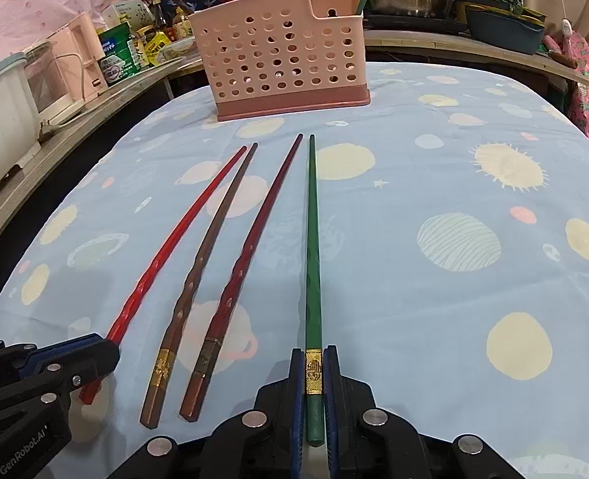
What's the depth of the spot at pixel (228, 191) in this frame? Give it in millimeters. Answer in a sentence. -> The distance from the camera to the spot at pixel (228, 191) is 230 mm.
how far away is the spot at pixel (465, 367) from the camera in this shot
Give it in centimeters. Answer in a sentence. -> Measured from the camera, the spot at pixel (465, 367) is 10.7 cm away.
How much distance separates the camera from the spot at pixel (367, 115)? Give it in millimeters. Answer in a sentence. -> Looking through the camera, the spot at pixel (367, 115) is about 291 mm away.
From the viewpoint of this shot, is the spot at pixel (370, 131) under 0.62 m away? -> Yes.
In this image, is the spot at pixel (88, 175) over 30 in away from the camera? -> No.
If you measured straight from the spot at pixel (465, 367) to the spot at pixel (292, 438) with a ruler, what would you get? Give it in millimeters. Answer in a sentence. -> Measured in 3D, the distance from the spot at pixel (465, 367) to the spot at pixel (292, 438) is 83 mm.
